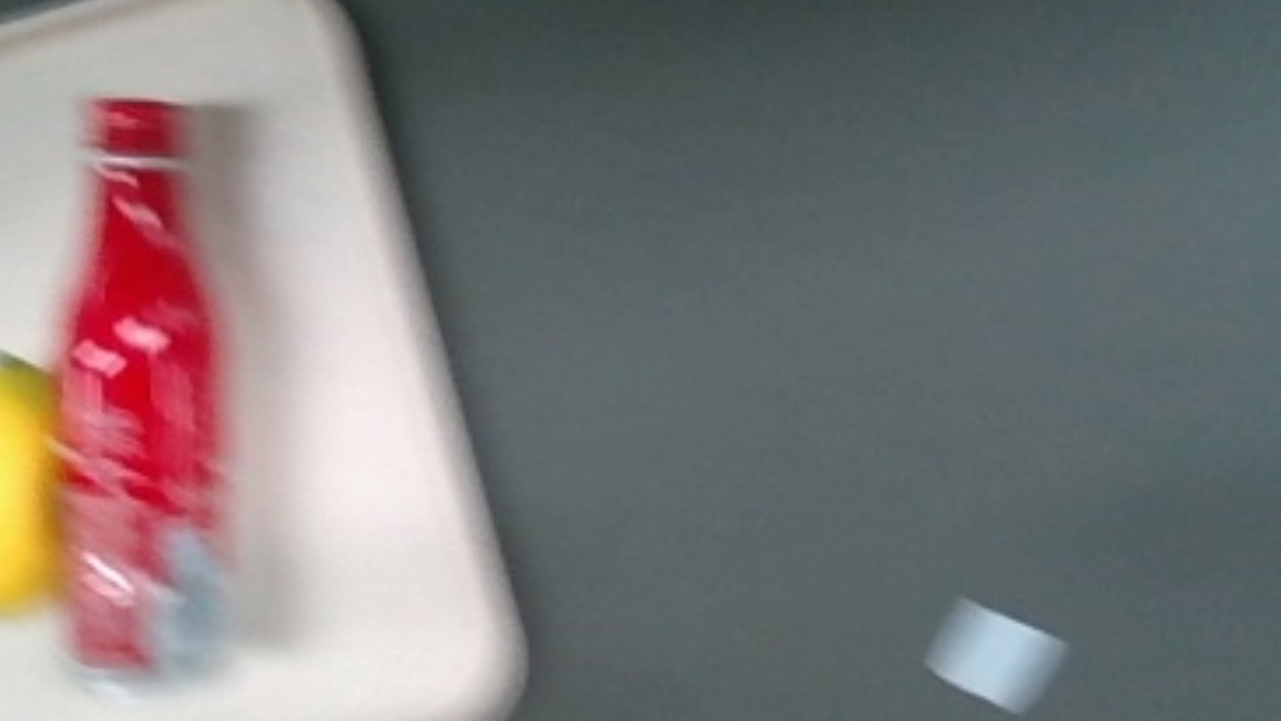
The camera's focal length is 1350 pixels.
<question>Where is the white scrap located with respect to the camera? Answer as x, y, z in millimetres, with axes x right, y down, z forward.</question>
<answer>(124, 85, 456)</answer>
